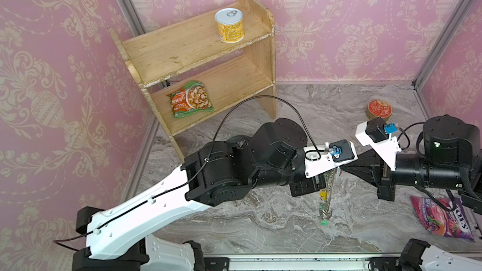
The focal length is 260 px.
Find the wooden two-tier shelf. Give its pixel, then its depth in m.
(163, 61), 0.693 m
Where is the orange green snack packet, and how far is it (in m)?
(193, 97), 0.872 m
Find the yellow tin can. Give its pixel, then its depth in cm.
(229, 21), 70.7 cm
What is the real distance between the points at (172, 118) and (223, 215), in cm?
35.1
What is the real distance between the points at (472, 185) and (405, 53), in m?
0.87
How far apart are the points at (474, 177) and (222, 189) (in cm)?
38.2
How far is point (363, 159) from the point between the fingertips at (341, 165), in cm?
5.7
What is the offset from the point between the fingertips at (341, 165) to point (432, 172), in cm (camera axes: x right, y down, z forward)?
12.4, -1.2, -10.5
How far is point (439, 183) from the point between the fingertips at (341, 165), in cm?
17.2
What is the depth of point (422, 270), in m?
0.62
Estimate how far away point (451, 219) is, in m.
0.80
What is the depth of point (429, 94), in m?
1.19
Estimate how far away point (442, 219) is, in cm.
79.5
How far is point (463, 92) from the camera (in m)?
0.98
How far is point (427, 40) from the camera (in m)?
1.10
